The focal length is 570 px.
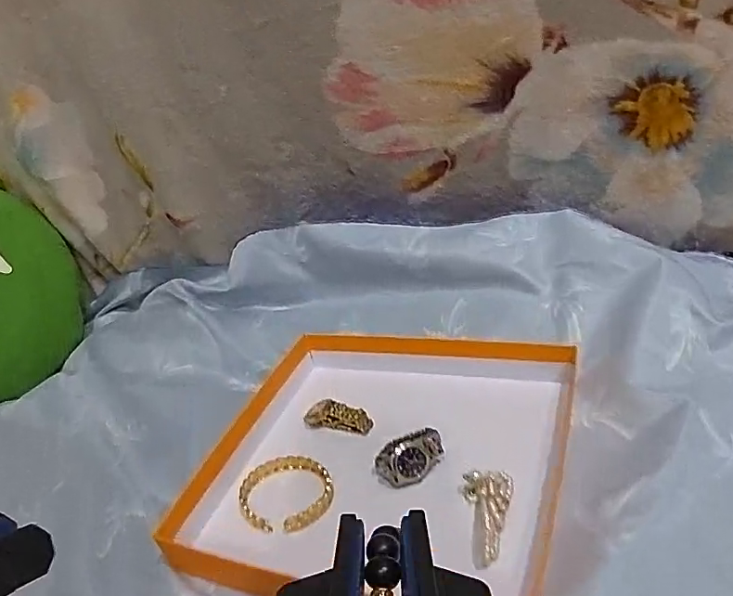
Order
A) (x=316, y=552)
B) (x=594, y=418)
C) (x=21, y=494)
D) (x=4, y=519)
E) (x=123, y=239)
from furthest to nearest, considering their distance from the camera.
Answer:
(x=123, y=239) > (x=21, y=494) > (x=594, y=418) > (x=316, y=552) > (x=4, y=519)

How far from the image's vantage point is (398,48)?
41.5 centimetres

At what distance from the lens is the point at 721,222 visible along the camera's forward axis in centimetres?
42.9

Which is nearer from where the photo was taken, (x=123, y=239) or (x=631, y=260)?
(x=631, y=260)

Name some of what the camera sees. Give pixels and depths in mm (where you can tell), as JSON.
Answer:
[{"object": "gold watch", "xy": [340, 416], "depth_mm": 377}, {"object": "gold cuff bangle", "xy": [286, 495]}, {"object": "orange-rimmed tray", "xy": [553, 484], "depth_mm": 302}, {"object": "silver watch", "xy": [409, 458], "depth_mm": 325}, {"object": "pale chain bracelet", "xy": [488, 507]}]

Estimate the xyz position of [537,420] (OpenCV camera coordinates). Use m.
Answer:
(0.110, 0.076, 0.350)

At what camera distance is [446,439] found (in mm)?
352

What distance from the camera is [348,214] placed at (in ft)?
1.759

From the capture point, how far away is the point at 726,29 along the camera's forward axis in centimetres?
32.2

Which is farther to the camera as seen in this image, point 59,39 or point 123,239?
point 123,239

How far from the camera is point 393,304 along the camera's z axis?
473mm

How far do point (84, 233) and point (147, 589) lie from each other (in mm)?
454

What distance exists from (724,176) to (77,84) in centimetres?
58.9

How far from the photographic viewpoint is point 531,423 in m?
0.348

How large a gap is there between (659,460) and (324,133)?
1.200 ft

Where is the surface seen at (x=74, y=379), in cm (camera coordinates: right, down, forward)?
(-27.3, 6.7, 48.5)

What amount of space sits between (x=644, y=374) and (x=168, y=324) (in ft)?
1.375

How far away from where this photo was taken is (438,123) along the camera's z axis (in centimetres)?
45.0
